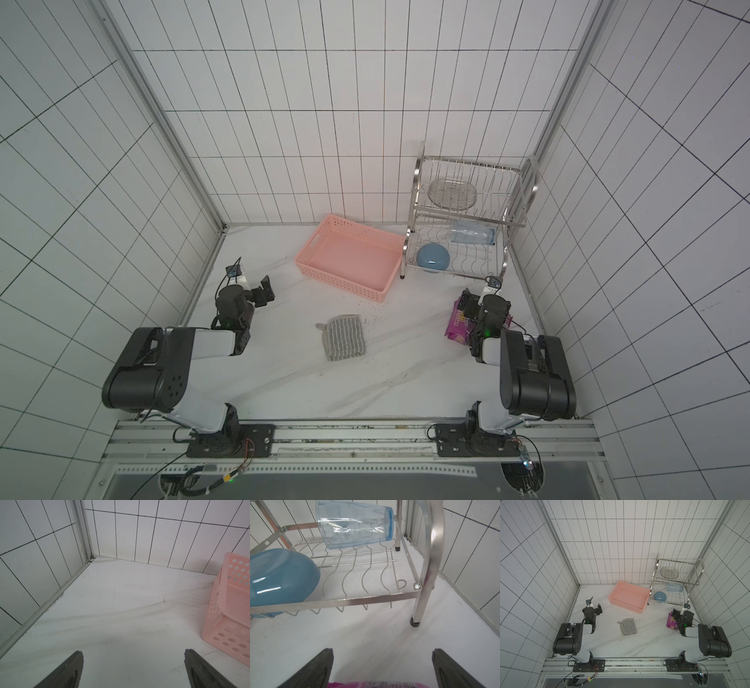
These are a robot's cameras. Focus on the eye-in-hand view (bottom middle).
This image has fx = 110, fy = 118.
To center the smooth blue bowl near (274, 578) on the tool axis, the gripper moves 5.7 in left and 1.7 in up.
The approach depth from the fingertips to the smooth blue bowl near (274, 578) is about 2.7 in.
